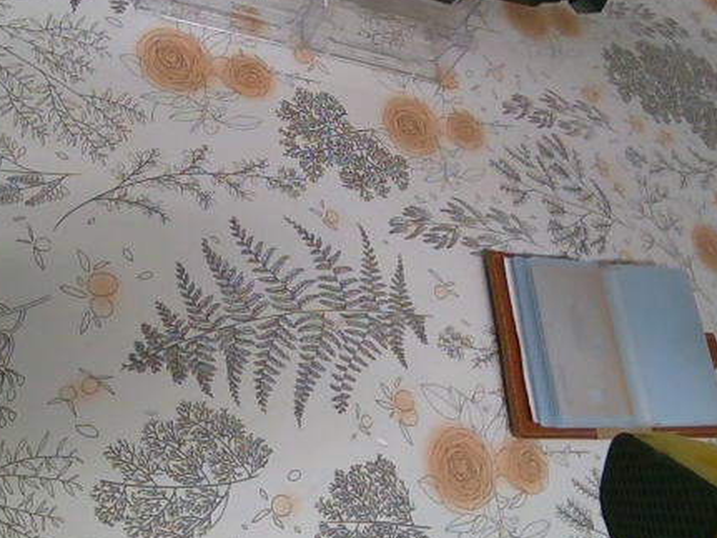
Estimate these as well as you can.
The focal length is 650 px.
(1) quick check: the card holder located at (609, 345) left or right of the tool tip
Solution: right
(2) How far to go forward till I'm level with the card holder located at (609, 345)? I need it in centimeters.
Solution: 23.4
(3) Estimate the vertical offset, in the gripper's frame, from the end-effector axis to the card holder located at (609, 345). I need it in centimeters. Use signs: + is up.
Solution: -14.9
